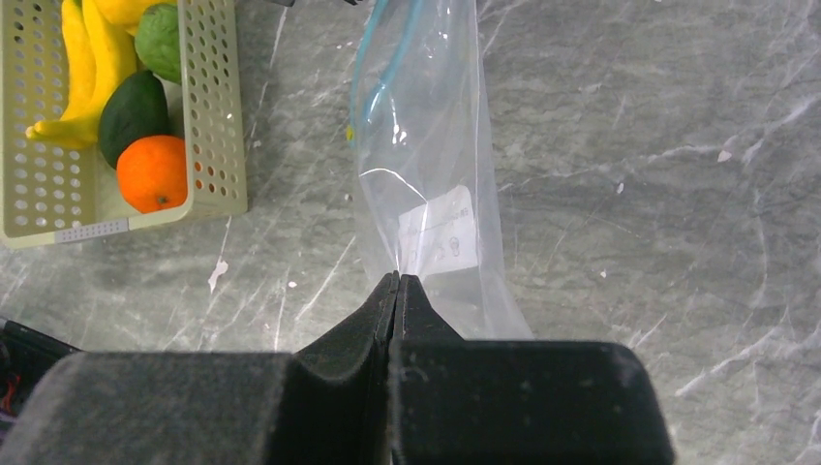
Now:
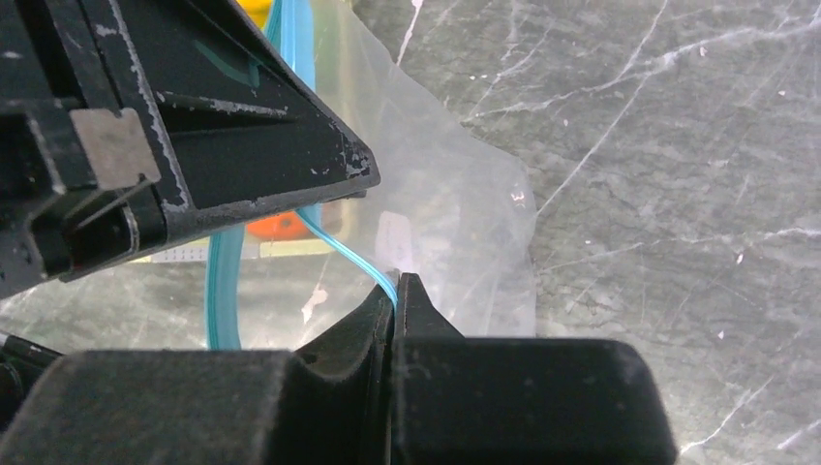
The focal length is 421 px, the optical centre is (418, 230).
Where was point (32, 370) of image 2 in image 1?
[19, 347]
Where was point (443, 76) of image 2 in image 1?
[314, 50]
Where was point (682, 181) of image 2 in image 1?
[550, 113]
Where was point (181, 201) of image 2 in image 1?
moved
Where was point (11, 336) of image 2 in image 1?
[8, 321]
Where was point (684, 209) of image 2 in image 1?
[554, 143]
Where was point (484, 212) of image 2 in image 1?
[355, 173]
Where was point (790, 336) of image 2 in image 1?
[684, 268]
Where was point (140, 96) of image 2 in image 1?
out of view
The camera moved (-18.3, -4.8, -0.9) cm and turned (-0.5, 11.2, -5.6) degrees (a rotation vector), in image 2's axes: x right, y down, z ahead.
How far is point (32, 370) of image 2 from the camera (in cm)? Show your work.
Same point in image 1: (19, 347)
Lens distortion: small
Corrected for the turn = (19, 347) rotated by (0.5, -11.2, 5.6) degrees = (-188, 318)
Shift in x = -188 - 32 = -220 px
Pixels from centre = -188 - 418 = -606 px
Depth = (focal length × move right - pixels from centre × move ahead) / shift = (421 × (-18.3) - (-606) × (-0.9)) / (-220) = (-7704.3 - 545.4) / (-220) = -8249.7 / (-220) = 37.5 cm
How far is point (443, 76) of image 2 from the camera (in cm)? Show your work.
Same point in image 1: (314, 50)
Lens distortion: small
Corrected for the turn = (314, 50) rotated by (0.5, -11.2, 5.6) degrees = (241, 19)
Shift in x = 241 - 443 = -202 px
Pixels from centre = 241 - 418 = -177 px
Depth = (focal length × move right - pixels from centre × move ahead) / shift = (421 × (-18.3) - (-177) × (-0.9)) / (-202) = (-7704.3 - 159.3) / (-202) = -7863.6 / (-202) = 38.9 cm
